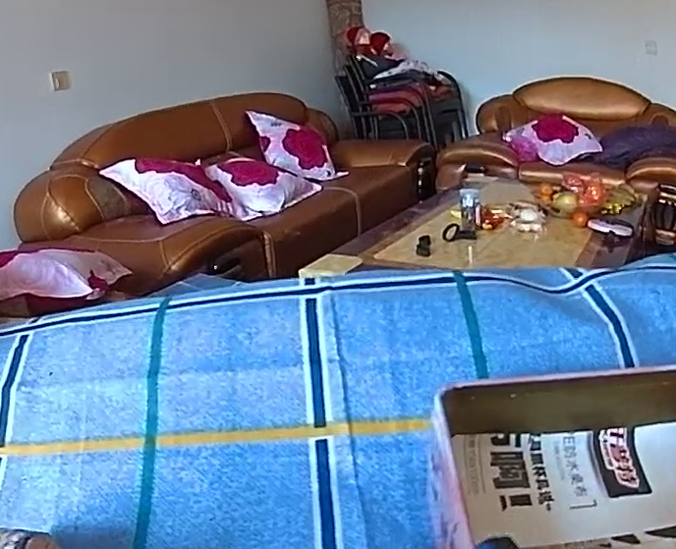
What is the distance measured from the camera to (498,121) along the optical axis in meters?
3.670

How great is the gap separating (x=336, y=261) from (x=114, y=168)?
1.156 metres

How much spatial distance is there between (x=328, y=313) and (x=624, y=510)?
6.61 inches

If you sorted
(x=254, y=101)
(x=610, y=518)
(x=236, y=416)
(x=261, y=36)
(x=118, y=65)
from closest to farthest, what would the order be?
(x=610, y=518)
(x=236, y=416)
(x=118, y=65)
(x=254, y=101)
(x=261, y=36)

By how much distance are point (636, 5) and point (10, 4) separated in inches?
144.71

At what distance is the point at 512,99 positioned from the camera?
3.687 m

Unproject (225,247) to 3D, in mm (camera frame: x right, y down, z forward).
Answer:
(-375, -95, 2000)

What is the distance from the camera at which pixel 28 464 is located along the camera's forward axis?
0.808 ft

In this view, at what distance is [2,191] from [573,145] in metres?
2.849

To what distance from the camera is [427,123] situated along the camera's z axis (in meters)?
3.744

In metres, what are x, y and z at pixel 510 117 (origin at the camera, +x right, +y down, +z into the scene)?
(1.117, -1.011, 3.646)

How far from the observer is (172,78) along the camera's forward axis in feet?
9.832

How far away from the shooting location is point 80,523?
0.741ft

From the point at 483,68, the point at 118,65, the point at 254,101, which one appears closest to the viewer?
the point at 118,65

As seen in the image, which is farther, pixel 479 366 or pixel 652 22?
pixel 652 22

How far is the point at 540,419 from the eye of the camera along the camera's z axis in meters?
0.248

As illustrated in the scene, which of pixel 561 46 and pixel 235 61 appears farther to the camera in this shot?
pixel 561 46

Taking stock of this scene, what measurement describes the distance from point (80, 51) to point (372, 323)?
2709 mm

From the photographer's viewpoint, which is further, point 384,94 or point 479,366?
point 384,94

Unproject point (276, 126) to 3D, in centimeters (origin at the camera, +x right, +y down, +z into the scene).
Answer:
(-29.8, -78.1, 308.7)

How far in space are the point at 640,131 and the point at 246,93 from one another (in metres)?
2.236

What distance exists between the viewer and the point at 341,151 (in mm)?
3454

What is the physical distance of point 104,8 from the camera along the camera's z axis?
2588 millimetres
